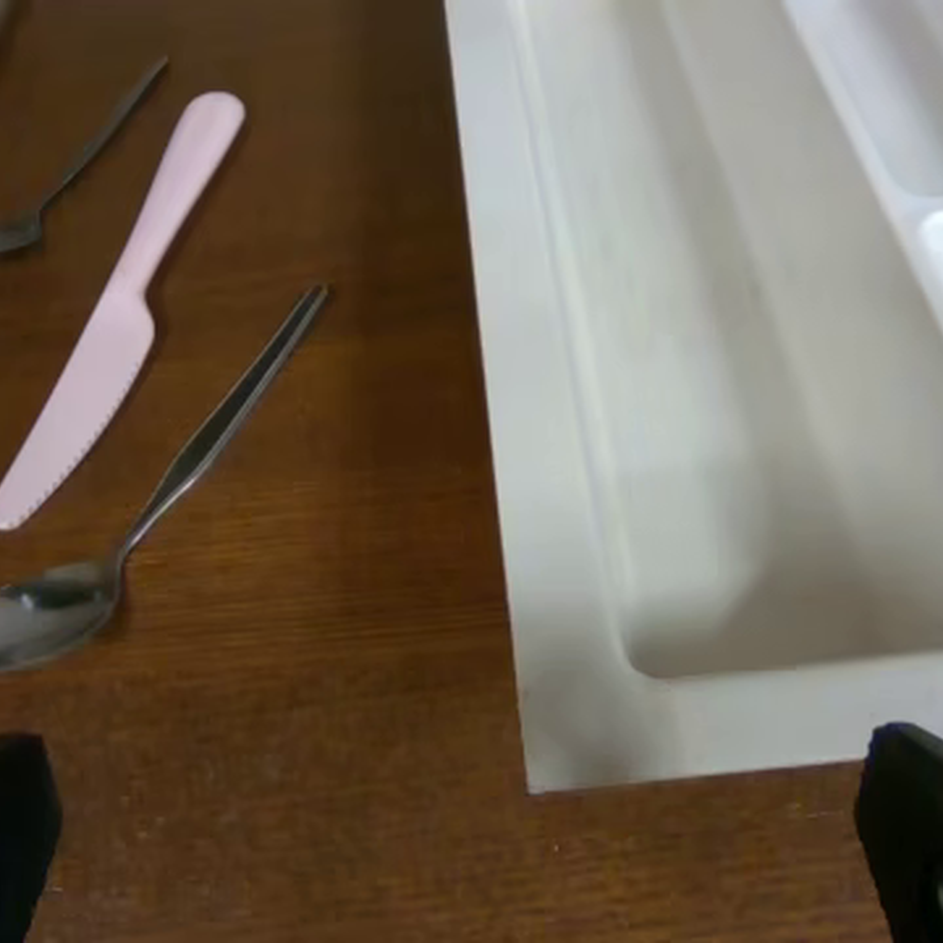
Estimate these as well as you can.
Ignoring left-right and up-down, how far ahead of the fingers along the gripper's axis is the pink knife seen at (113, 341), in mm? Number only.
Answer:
175
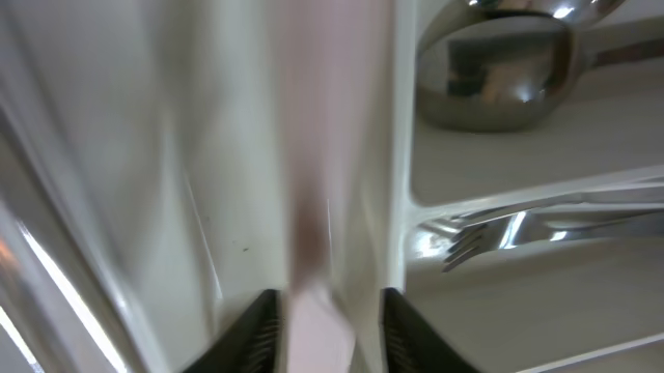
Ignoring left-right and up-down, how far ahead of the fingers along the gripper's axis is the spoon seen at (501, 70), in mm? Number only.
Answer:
67
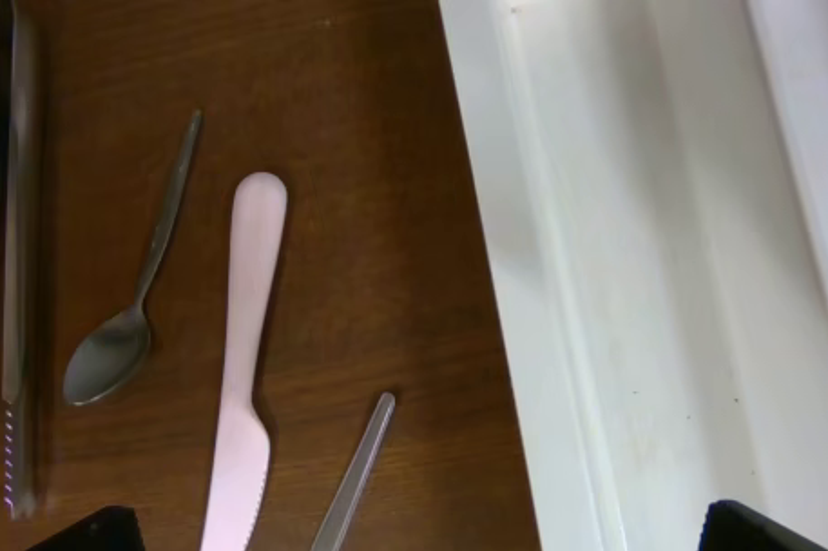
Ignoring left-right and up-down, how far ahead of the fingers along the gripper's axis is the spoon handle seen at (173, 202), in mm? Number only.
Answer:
184
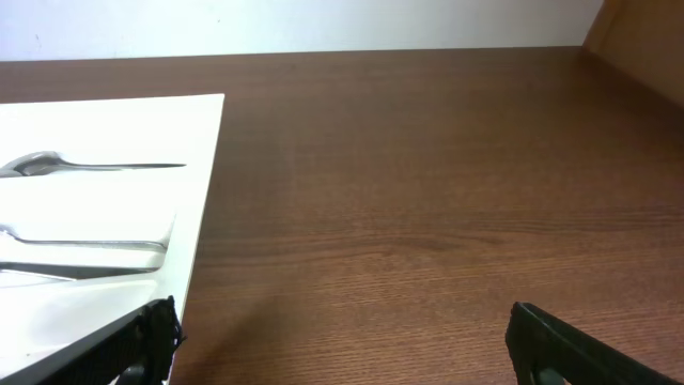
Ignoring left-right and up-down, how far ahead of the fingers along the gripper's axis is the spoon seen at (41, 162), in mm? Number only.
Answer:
253
